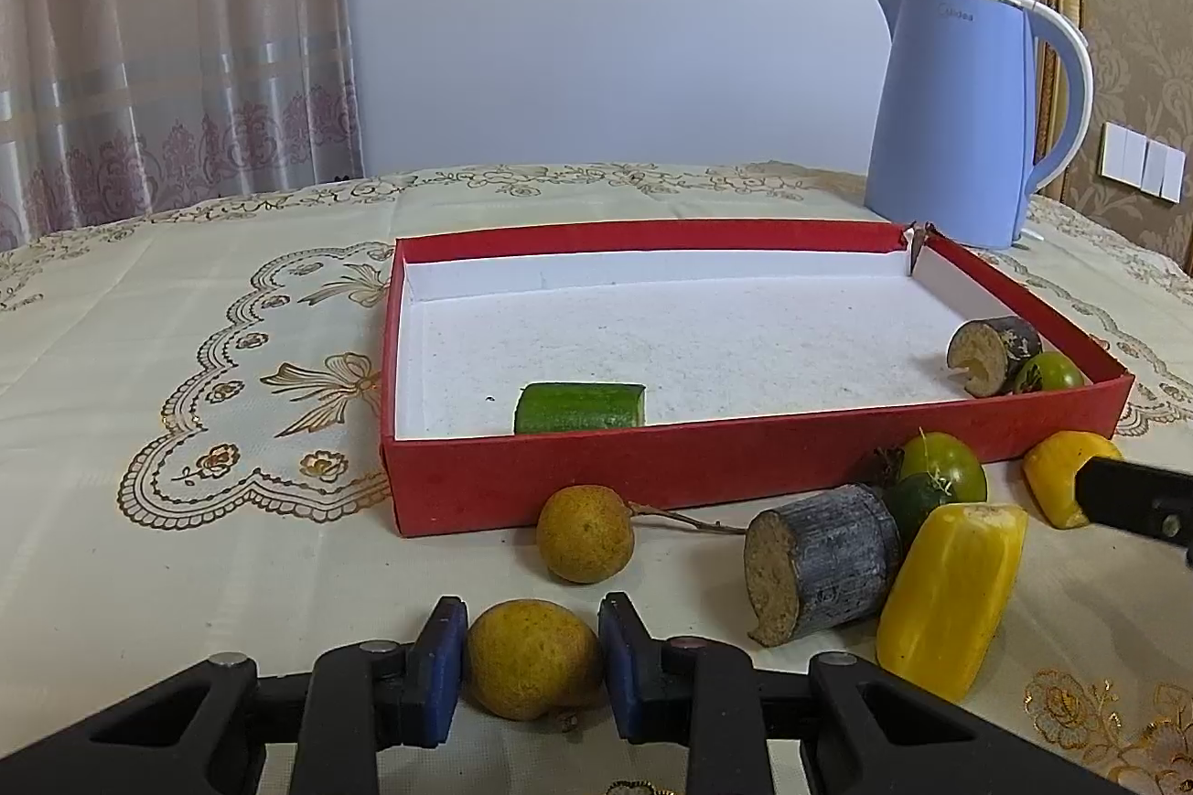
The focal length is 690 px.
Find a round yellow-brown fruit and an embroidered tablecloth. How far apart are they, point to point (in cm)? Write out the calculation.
Round yellow-brown fruit: pixel (533, 658), depth ≈ 13.1 cm
Embroidered tablecloth: pixel (80, 437), depth ≈ 25.3 cm
Offset across the image ≈ 20.4 cm
Depth offset = 25.3 - 13.1 = 12.2 cm
Total distance = √(offset across the image² + depth offset²) = √(20.4² + 12.2²) = 23.8 cm
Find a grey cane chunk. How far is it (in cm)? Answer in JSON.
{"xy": [823, 564], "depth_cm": 15.2}
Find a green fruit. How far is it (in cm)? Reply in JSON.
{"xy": [1051, 372], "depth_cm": 22.5}
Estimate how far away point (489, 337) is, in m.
0.308
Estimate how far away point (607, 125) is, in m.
1.168
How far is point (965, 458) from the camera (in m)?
0.182
